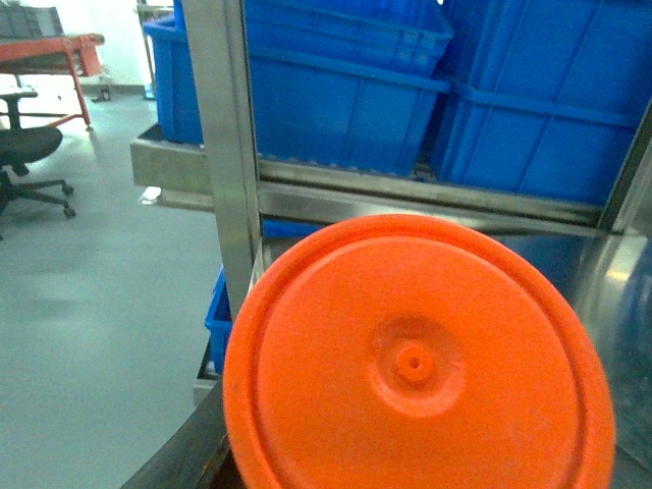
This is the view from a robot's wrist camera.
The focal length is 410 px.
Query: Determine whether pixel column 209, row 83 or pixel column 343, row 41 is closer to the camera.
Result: Pixel column 209, row 83
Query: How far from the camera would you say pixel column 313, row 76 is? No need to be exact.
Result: 65 cm
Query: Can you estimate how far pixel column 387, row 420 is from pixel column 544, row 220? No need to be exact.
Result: 72 cm
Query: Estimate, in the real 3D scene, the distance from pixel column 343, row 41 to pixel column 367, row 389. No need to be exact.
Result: 66 cm
